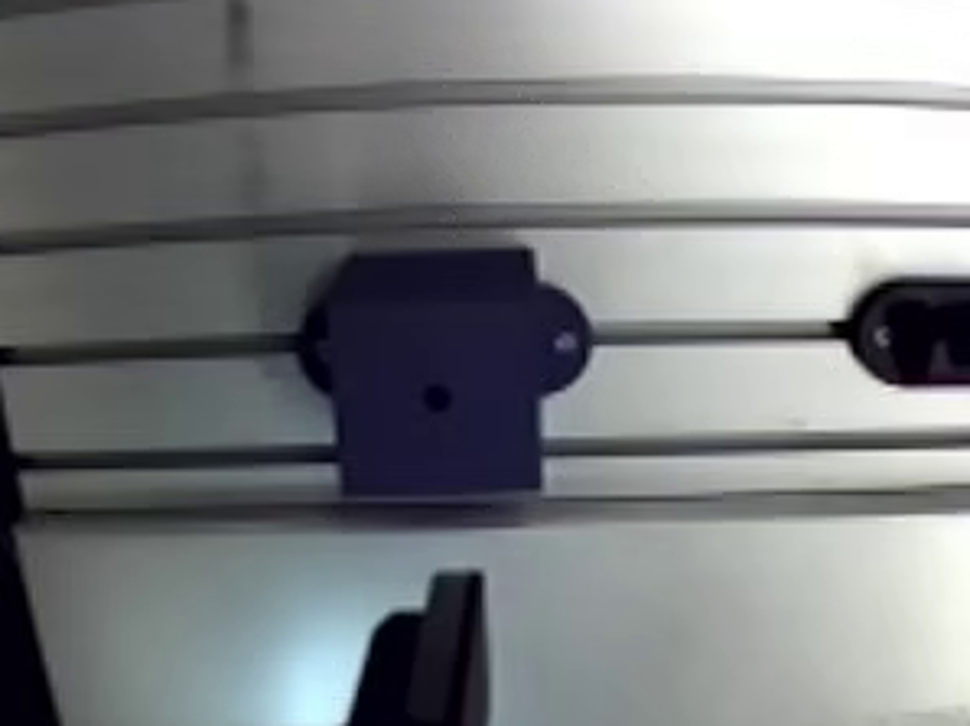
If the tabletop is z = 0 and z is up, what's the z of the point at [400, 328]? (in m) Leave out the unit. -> 0.067
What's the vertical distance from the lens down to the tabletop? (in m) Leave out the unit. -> 0.489
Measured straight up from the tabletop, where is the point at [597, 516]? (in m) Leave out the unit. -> 0.000
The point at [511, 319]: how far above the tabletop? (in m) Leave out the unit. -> 0.068
